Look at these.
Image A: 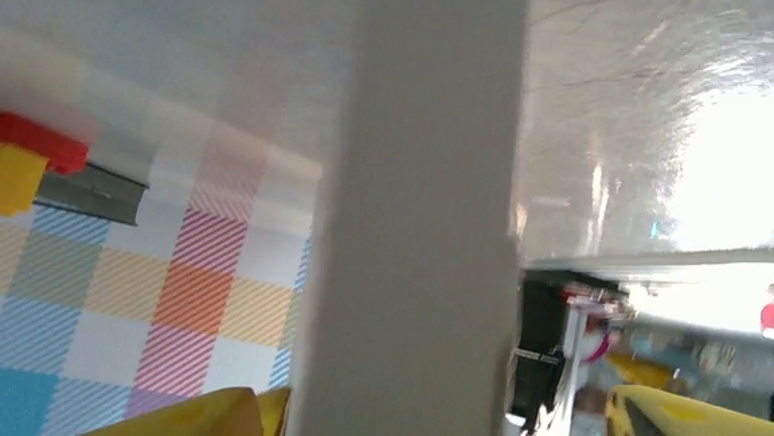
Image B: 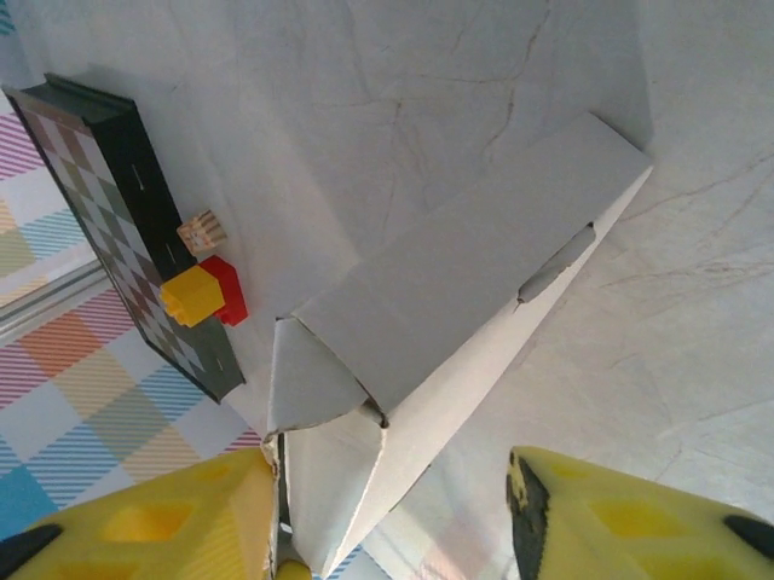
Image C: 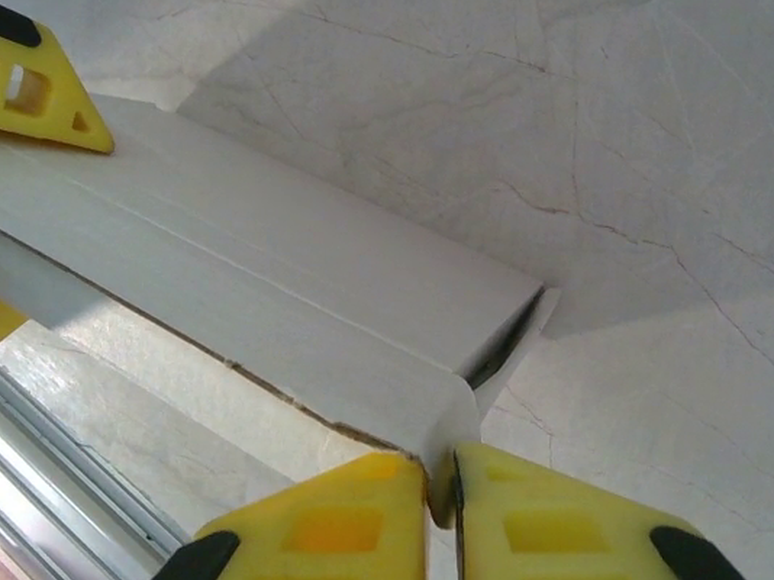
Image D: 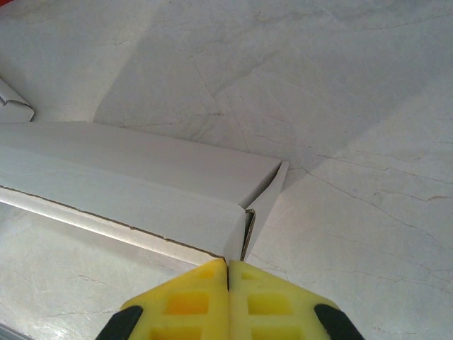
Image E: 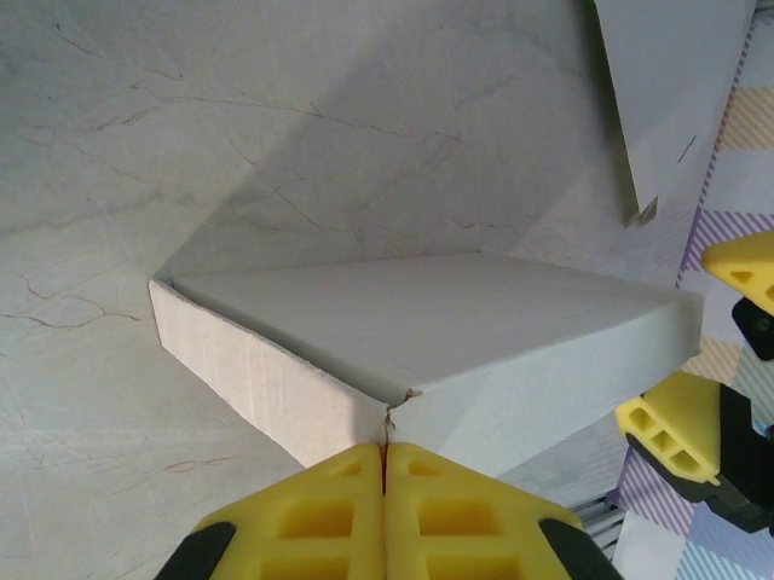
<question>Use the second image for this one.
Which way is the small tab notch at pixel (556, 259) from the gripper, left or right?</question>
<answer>Right.</answer>
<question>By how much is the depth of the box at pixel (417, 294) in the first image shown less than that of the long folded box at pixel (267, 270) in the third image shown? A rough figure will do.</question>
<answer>0.05 m.</answer>
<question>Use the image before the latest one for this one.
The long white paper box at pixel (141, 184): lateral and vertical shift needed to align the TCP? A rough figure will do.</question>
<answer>0.04 m to the left, 0.01 m up.</answer>
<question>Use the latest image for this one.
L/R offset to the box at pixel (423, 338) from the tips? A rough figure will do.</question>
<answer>0.01 m to the right.</answer>
